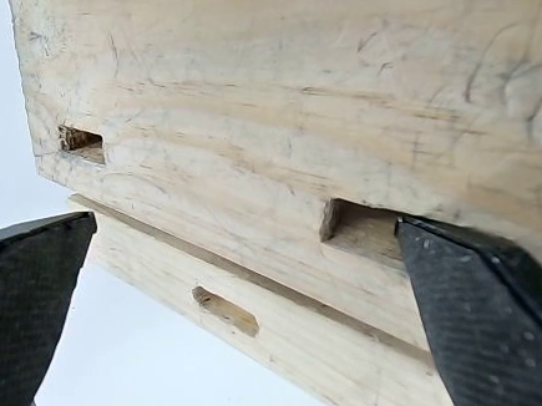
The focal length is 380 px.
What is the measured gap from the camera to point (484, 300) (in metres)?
0.065

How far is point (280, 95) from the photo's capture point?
9.8 centimetres

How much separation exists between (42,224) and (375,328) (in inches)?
3.41

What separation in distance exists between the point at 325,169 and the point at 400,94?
2.5 centimetres

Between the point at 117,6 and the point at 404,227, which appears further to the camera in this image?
the point at 117,6

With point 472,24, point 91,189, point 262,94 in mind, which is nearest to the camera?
point 472,24

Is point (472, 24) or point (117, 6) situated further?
point (117, 6)

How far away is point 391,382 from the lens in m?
0.102

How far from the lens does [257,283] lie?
0.119 metres

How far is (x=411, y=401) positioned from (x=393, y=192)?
0.056 m

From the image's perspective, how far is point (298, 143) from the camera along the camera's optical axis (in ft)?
0.325

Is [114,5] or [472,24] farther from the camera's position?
[114,5]

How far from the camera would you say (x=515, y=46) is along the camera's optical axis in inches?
2.62

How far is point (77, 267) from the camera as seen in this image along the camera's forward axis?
9.1 centimetres

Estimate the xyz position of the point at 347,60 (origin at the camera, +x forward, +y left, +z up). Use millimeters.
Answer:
(86, -17, 32)

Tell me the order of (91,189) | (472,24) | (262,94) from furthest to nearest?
1. (91,189)
2. (262,94)
3. (472,24)

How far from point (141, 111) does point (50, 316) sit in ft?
0.245

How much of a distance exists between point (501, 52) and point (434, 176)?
26 millimetres

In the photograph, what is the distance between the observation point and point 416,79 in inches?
3.14

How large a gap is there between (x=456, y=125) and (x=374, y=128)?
0.055ft

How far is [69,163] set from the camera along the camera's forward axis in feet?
0.549

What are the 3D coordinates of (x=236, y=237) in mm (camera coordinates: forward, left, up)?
(120, 11, -11)

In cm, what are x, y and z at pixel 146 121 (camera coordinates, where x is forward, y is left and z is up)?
(12.7, 4.3, 2.8)
